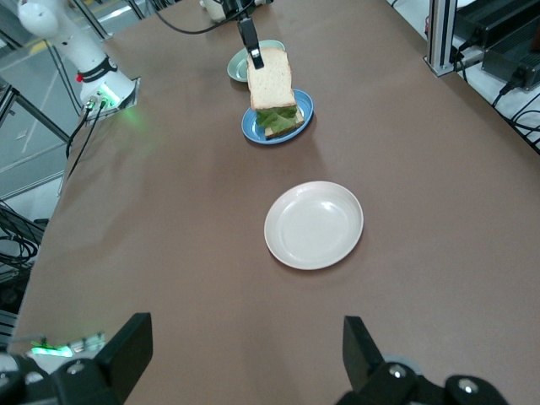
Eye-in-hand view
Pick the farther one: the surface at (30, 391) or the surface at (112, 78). The surface at (112, 78)
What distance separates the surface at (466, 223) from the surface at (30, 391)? Roughly 62.4 centimetres
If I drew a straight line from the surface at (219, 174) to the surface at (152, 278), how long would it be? Roughly 30.0 centimetres
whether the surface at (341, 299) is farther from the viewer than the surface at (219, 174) No
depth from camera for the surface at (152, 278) Roughly 73.0 centimetres
